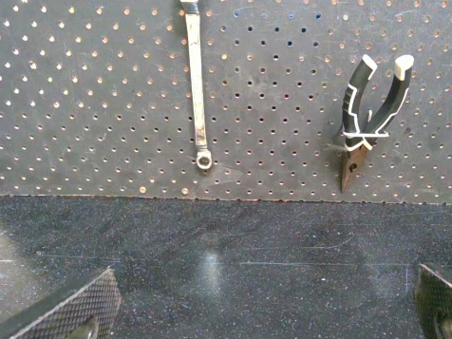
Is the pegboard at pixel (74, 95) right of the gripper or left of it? Left
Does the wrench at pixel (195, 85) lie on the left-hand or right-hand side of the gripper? Left
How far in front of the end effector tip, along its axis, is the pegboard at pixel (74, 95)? 24.4 cm
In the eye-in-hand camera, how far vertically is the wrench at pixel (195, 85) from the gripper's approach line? Up: 1.2 cm
